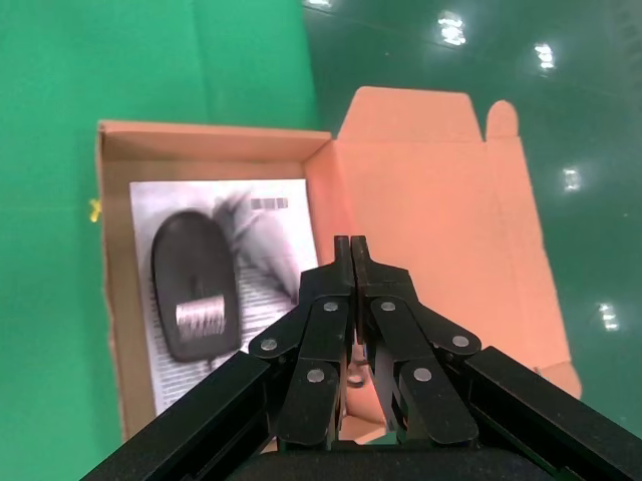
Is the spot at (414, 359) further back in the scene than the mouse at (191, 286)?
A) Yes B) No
B

